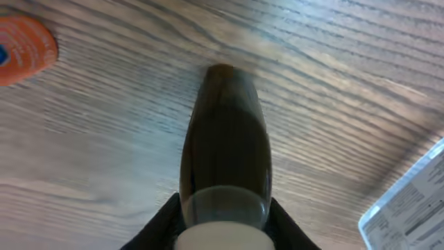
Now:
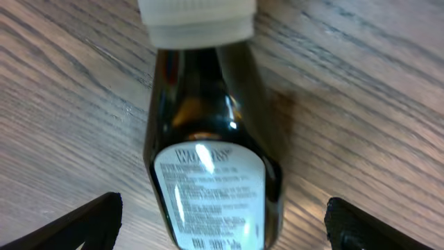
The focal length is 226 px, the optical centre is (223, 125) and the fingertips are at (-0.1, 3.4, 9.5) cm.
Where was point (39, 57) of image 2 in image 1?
[169, 30]
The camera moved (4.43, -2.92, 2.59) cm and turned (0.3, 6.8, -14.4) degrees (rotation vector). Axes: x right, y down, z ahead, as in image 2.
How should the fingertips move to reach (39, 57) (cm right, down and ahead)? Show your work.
Match in image 1: (169, 30)
Lens distortion: small
With the camera's turn undone = (169, 30) rotated by (-0.3, -6.8, 14.4) degrees = (166, 14)
Parallax in x = 166 - 39 = 127 px
Pixels from centre = 166 - 223 = -57 px
Depth = (focal length * move right - pixels from centre * move ahead) / parallax = (226 * 4.43 - (-57) * 2.59) / 127 = (1001.18 - (-147.63)) / 127 = 1148.81 / 127 = 9.0 cm
Right of the camera = (x - centre x) * depth / focal length = (39 - 223) * 9.0 / 226 = -7.3 cm
Down from the camera = (y - centre y) * depth / focal length = (57 - 125) * 9.0 / 226 = -2.7 cm
From the fingertips = (right, down, depth) - fingertips = (-7.3, -2.7, 9.0) - (-0.1, 3.4, 9.5) = (-7.2, -6.1, -0.5) cm
Between the fingers? no
